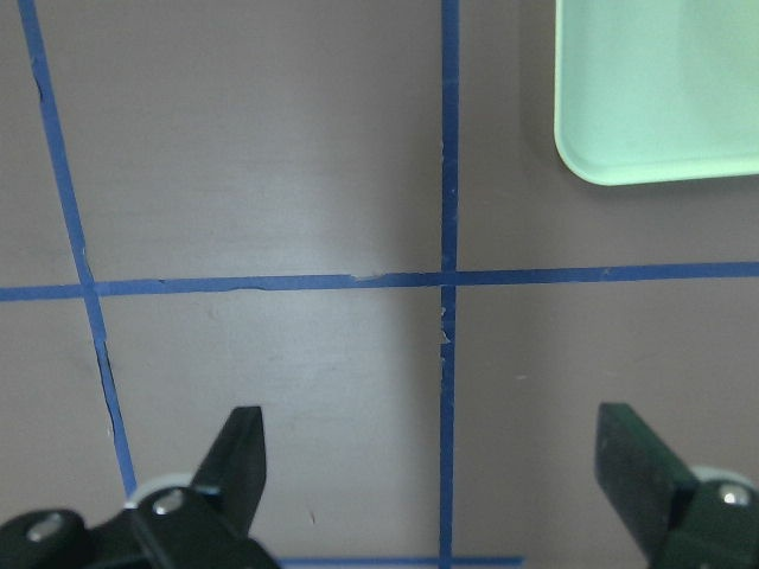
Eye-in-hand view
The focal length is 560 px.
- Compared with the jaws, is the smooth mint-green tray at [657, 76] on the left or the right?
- Right.
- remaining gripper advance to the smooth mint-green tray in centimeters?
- About 18.9 centimetres.
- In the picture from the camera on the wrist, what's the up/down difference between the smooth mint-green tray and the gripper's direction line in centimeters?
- Up by 12.1 centimetres.
